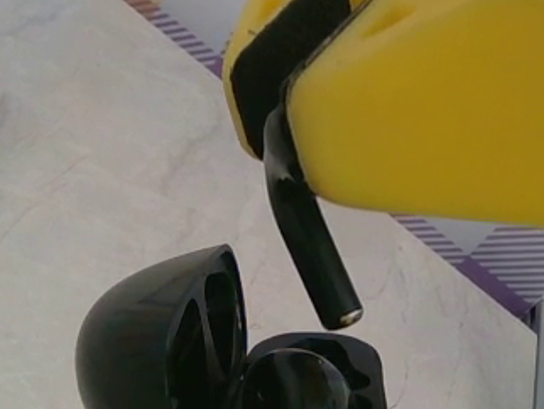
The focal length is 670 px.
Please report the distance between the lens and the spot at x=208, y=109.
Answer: 0.611 meters
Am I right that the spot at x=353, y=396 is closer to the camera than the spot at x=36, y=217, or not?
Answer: yes
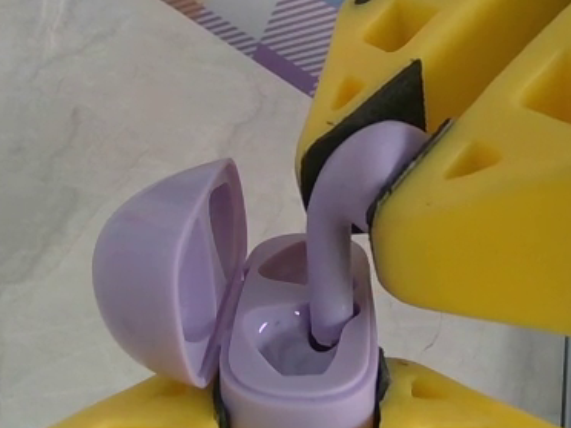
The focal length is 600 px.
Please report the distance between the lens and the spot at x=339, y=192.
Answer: 0.076 meters
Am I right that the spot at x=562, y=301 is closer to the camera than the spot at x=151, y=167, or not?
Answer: yes
